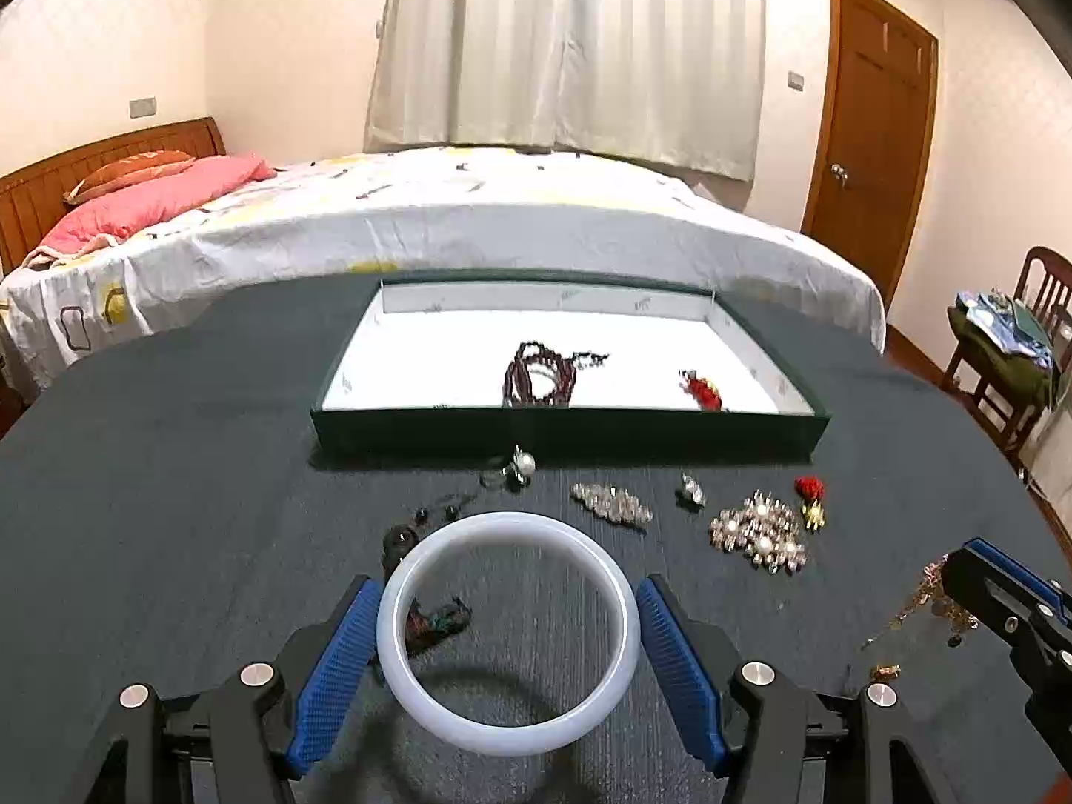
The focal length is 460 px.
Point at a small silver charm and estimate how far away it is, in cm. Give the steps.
Pixel: (610, 502)
Endpoints: (572, 486), (651, 520)
Span in the image = sqrt((651 - 572)^2 + (520 - 486)^2) = 86 px
Physical span: about 4.6 cm
Distance = focal length * physical span / span in the image = 460 * 4.6 / 86 = 24.6 cm
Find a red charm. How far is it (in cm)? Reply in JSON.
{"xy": [701, 389], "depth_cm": 31.3}
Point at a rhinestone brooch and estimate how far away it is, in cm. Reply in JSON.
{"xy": [762, 526], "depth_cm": 21.6}
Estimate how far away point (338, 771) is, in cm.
13.2
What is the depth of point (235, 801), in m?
0.042
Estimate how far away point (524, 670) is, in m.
0.170
